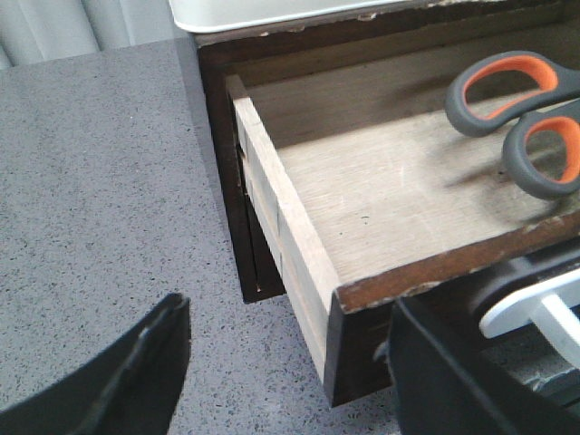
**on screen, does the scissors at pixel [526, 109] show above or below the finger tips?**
above

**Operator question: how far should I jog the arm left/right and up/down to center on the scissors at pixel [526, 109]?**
12.0 cm to the right / 3.5 cm up

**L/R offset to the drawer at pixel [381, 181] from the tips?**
5.6 cm to the right

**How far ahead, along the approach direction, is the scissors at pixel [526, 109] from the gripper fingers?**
12.7 cm

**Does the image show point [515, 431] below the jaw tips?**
yes

